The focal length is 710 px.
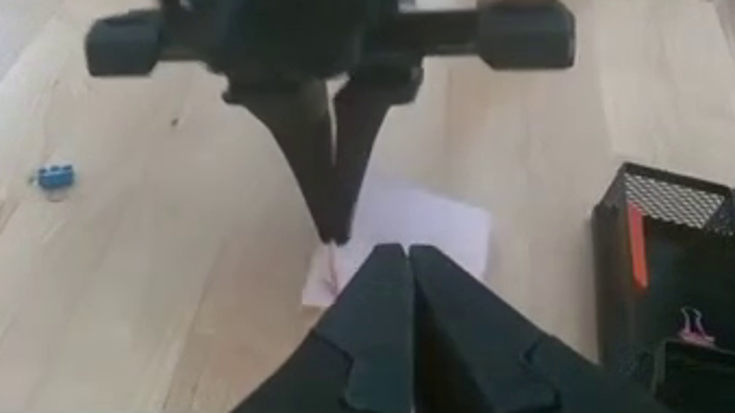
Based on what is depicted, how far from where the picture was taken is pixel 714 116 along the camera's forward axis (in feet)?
1.428

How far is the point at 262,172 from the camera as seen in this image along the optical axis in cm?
34.7

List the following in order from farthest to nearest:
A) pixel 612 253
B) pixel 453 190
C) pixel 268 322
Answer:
1. pixel 453 190
2. pixel 612 253
3. pixel 268 322

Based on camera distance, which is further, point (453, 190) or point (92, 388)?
point (453, 190)

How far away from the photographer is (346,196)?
0.946 ft

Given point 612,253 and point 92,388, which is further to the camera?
point 612,253

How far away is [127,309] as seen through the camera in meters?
0.289

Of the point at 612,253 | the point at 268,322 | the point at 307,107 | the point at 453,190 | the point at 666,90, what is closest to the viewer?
the point at 307,107

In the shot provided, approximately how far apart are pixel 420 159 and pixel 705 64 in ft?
0.750

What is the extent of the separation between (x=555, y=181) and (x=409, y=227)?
0.090m

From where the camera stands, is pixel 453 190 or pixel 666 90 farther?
pixel 666 90

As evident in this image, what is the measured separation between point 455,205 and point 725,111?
204 millimetres

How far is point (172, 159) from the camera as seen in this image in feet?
1.129

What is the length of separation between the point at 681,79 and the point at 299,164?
0.961ft

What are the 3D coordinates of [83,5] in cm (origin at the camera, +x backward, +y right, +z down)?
(-40.9, -17.0, -12.0)

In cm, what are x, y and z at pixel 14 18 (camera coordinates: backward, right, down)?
(-39.2, -20.4, -10.8)

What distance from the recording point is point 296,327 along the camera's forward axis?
29.7 centimetres

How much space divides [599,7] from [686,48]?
0.064 m

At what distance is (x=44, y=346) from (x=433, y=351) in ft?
0.767

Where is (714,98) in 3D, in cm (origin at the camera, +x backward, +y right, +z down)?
(-44.7, 21.6, -6.7)

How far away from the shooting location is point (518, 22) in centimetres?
23.6

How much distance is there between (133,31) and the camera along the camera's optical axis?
0.842 feet

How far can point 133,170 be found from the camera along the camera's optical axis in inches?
13.19
